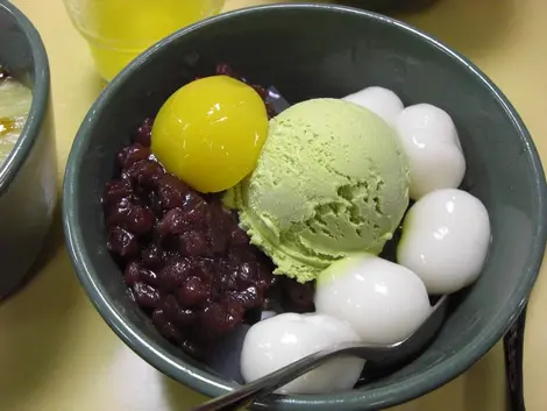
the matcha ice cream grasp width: 5.5 cm
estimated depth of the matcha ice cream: 33.9 cm
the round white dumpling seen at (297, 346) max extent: 3.5 cm
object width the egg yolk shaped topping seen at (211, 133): 3.7 cm
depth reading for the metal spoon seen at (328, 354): 30.5 cm
